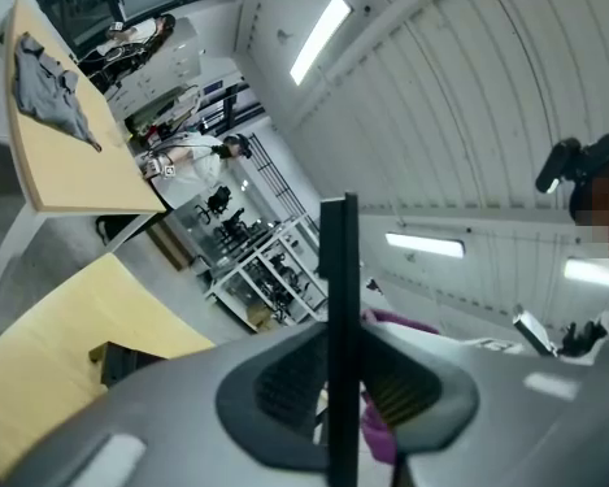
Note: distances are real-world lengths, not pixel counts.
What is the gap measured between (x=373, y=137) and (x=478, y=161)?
120.4 centimetres

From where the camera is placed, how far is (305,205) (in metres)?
6.785

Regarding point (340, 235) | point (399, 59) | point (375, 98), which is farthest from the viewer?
point (375, 98)

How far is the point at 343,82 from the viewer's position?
1.733 meters

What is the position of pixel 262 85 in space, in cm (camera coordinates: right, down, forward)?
(-83.5, -277.1, 286.8)

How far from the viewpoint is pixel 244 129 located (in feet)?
20.161

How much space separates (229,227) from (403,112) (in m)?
5.190

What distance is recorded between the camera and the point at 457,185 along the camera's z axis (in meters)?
1.482

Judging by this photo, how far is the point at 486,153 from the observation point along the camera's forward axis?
1.061 meters

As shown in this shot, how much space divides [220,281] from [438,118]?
3198 millimetres

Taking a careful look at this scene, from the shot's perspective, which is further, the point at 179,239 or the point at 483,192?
the point at 179,239

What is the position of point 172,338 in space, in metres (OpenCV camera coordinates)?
(-0.375, 0.266, 0.488)

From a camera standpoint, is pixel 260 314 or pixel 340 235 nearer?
pixel 340 235

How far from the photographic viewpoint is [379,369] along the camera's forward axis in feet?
0.263

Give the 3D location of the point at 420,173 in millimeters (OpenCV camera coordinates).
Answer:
(1229, -754, 1787)

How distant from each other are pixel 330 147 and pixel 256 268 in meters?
2.230

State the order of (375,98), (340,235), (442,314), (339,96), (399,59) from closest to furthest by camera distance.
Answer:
1. (340,235)
2. (399,59)
3. (375,98)
4. (339,96)
5. (442,314)

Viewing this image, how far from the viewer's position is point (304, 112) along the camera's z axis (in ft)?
8.096

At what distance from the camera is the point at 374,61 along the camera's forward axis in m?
1.284

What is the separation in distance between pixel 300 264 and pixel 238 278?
107.3 cm

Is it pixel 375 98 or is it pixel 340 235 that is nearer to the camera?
pixel 340 235

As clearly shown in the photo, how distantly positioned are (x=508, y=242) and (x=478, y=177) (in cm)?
77.1

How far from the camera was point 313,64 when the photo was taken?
1.841 m
